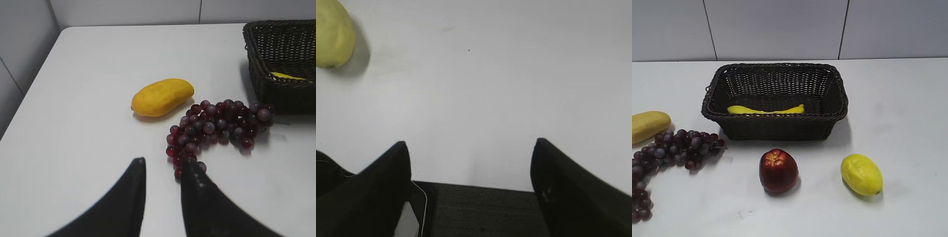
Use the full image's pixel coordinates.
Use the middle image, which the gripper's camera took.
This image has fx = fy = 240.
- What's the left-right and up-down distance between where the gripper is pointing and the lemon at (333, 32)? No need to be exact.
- left: 140mm and up: 41mm
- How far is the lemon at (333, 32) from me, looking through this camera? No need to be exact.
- about 252mm
